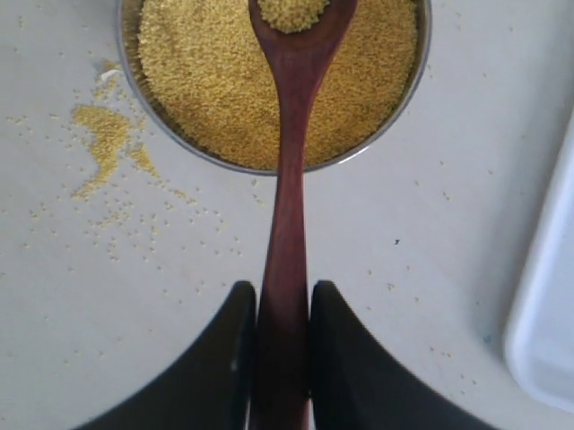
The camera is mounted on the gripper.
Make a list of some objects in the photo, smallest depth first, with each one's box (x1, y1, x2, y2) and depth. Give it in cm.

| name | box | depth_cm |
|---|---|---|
| round metal bowl | [116, 0, 431, 176] | 20.4 |
| white plastic tray | [505, 112, 574, 413] | 26.1 |

